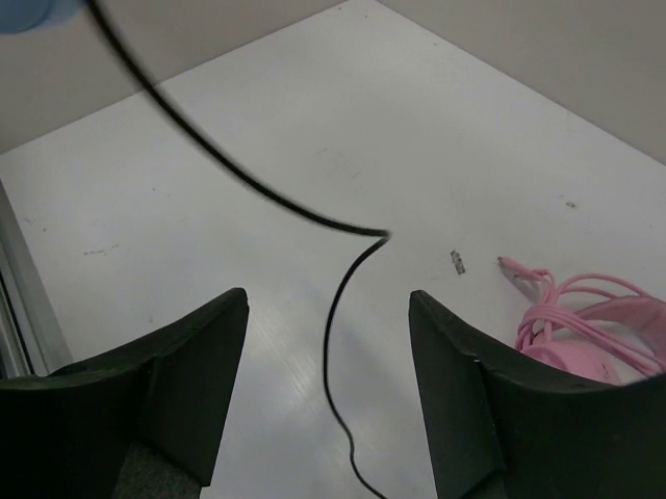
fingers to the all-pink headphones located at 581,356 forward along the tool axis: 5 cm
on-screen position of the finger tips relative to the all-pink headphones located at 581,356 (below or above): above
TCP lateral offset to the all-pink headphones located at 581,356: 18 cm to the right
